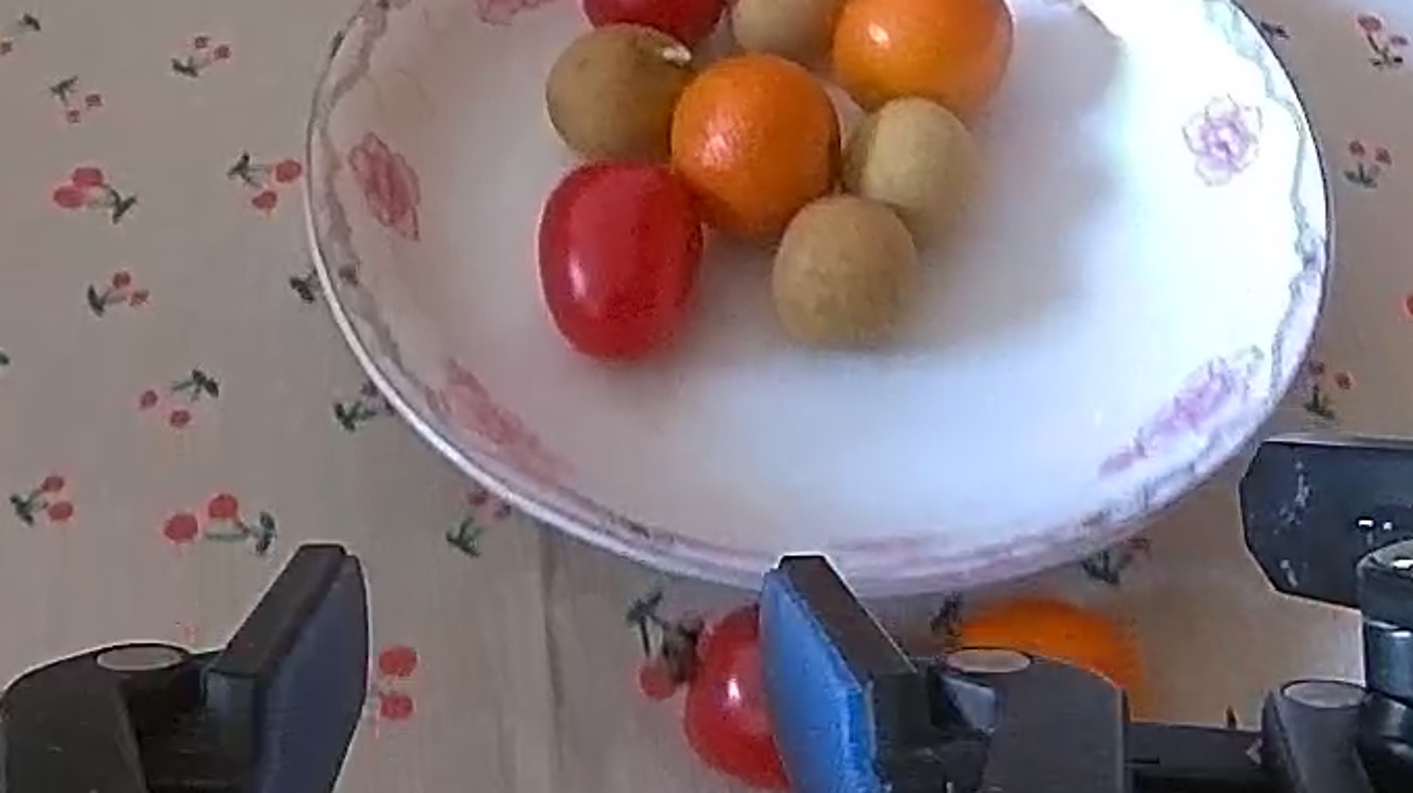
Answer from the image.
Question: Cutting away the image from the top down, is the red tomato at pixel (619, 238) gone before the orange at pixel (931, 32)?
Answer: no

Question: If the image is given a quarter turn counterclockwise, would the orange at pixel (931, 32) end up above or below the red tomato at pixel (619, 238)?
Answer: above

Question: Tearing strips off a print of this image starting at its bottom, which of the red tomato at pixel (619, 238) or the orange at pixel (931, 32) is torn away first?
Answer: the red tomato

Question: Suppose the orange at pixel (931, 32) and the red tomato at pixel (619, 238) trade spots. Would the orange at pixel (931, 32) then be the one farther left in the image?
Answer: yes

